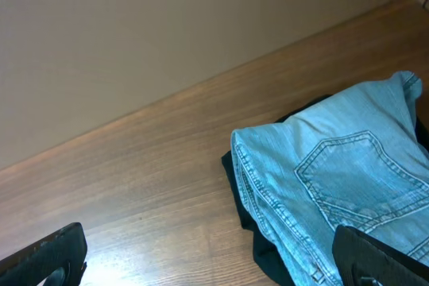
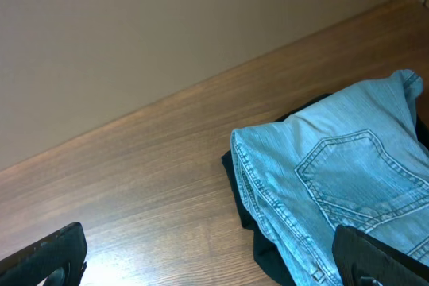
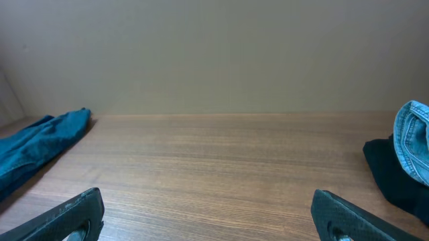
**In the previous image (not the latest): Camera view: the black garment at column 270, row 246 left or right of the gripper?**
right

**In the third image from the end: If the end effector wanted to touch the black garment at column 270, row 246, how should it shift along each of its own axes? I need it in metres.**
right 0.066 meters, then down 0.178 meters, then forward 0.164 meters

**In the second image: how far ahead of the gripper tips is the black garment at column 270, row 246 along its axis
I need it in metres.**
0.165 meters

